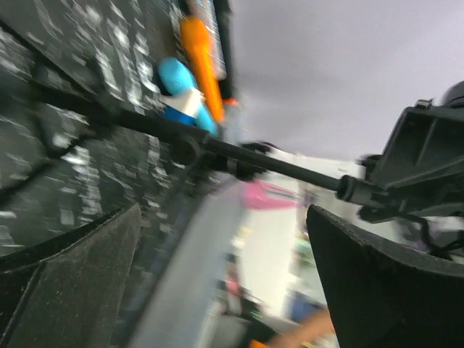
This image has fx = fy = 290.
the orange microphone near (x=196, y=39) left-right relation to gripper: left
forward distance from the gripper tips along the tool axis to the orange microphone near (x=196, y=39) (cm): 39.8
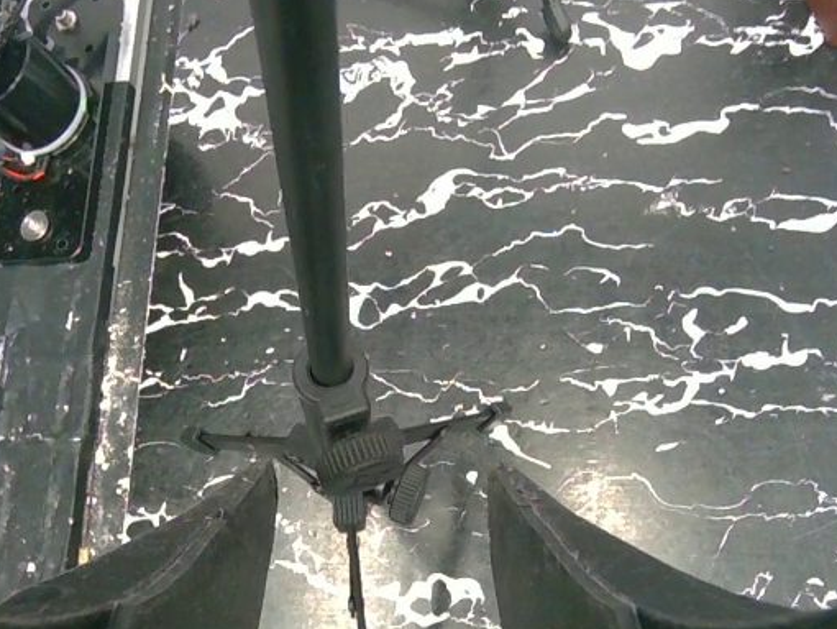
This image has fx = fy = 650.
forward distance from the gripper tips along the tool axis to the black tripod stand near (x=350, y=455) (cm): 0.7
